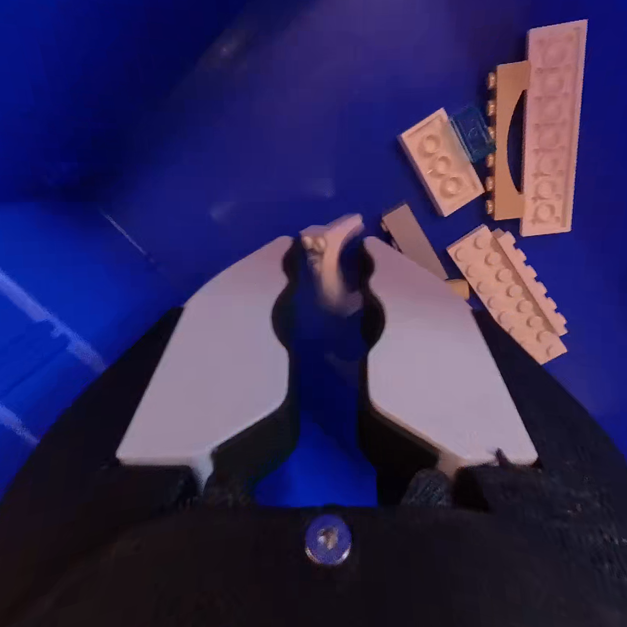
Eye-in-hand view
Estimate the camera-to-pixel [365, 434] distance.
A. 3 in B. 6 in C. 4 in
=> A
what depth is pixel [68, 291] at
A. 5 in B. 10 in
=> A
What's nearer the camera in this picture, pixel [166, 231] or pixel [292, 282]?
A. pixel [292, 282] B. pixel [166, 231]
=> A
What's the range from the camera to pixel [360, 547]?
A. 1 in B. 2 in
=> B
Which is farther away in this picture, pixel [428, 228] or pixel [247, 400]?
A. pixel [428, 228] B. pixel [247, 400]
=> A
